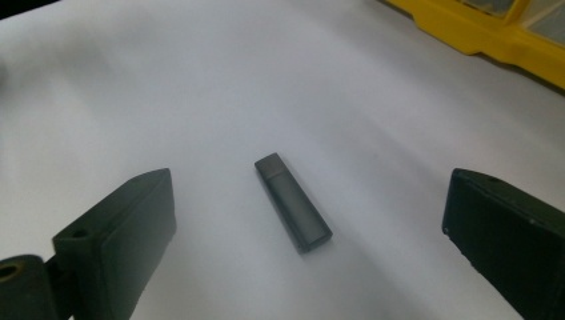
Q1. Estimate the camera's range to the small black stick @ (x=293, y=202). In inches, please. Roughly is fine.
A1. 6

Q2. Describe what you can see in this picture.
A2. A small dark grey stick-shaped object lies on a pale surface between two dark gripper fingers, with part of a yellow-framed object at the upper right.

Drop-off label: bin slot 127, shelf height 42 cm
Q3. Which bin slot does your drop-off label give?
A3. The label gives bin slot 127.

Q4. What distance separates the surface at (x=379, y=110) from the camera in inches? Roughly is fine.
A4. 8

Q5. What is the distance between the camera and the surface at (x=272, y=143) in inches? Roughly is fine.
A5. 8

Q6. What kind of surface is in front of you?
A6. It is a plain, smooth white or pale grey surface.

